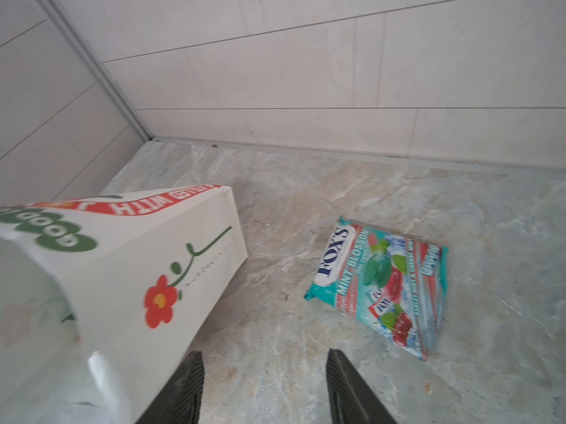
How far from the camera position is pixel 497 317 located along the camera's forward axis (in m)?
0.276

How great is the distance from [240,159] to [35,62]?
0.501m

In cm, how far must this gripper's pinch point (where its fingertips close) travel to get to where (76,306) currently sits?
11.4

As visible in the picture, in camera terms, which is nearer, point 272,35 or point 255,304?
point 255,304

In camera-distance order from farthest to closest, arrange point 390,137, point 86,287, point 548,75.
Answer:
point 390,137, point 548,75, point 86,287

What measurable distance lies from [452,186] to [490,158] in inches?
3.23

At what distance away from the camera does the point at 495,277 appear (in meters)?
0.300

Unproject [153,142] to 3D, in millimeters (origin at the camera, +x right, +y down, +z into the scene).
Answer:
(-391, -192, 696)

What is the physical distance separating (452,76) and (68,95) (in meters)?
0.796

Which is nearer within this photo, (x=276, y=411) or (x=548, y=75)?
(x=276, y=411)

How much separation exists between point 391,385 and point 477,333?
0.353ft

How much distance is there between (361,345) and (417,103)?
33.6 centimetres

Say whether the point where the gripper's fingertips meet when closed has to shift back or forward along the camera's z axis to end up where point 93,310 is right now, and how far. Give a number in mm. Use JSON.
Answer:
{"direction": "forward", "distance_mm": 42}

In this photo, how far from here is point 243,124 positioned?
56.4cm

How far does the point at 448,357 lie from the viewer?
0.861 feet

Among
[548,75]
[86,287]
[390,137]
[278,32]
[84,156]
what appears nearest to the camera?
[86,287]

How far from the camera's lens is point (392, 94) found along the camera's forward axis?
393mm

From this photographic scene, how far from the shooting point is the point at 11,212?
0.440ft

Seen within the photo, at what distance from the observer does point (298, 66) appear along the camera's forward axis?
1.370ft

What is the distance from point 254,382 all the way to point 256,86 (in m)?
0.468

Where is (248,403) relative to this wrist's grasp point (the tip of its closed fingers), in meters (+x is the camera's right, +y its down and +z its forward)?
(-0.033, 0.157, 0.177)

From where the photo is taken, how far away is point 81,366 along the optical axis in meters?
0.248

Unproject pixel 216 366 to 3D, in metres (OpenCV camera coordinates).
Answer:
(-0.089, 0.193, 0.298)

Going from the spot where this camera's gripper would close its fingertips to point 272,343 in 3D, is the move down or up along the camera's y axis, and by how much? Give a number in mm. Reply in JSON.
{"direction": "down", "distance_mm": 106}

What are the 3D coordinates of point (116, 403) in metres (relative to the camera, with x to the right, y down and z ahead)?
(-0.109, 0.117, 0.139)

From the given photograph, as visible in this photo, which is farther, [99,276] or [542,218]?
[542,218]

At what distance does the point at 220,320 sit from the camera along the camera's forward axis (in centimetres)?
33.5
